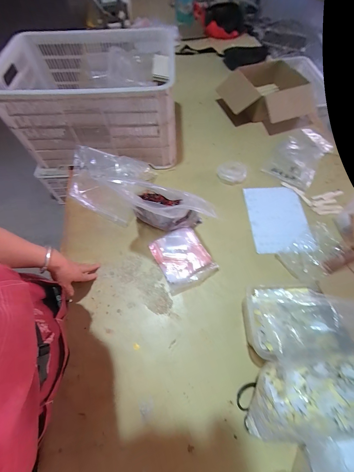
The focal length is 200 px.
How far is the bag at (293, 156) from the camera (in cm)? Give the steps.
Edges: (314, 130), (282, 181)
Physical size ≈ 25.3 cm
Apparent size = √((314 - 282)² + (181 - 130)²) = 60 px
Distance = focal length · physical size / apparent size = 200 · 25.3 / 60 = 84.3 cm
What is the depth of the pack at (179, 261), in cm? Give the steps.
Edges: (172, 231), (198, 285)
Physical size ≈ 19.4 cm
Apparent size = √((198 - 172)² + (285 - 231)²) = 60 px
Distance = focal length · physical size / apparent size = 200 · 19.4 / 60 = 64.7 cm
